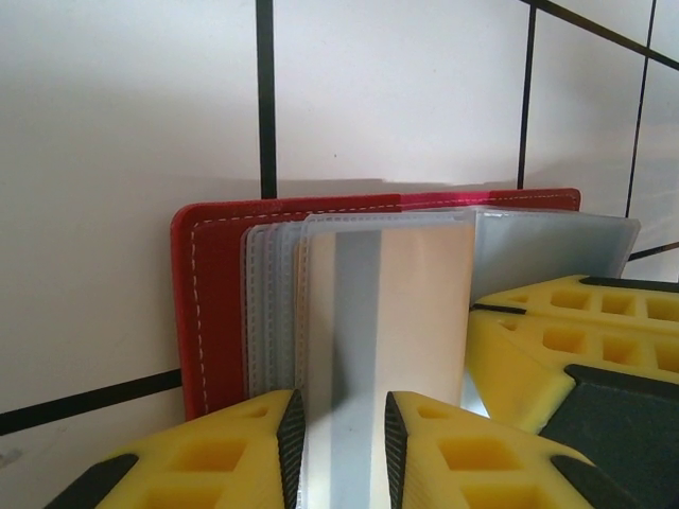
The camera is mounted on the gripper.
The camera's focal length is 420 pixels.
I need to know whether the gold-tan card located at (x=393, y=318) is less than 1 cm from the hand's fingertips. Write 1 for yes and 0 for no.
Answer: 0
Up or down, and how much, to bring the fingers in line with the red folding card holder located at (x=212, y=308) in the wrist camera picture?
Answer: up by 2.6 cm
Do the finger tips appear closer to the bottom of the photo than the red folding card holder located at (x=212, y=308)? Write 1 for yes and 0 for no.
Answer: 1
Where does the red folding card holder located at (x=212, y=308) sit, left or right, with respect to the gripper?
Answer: left
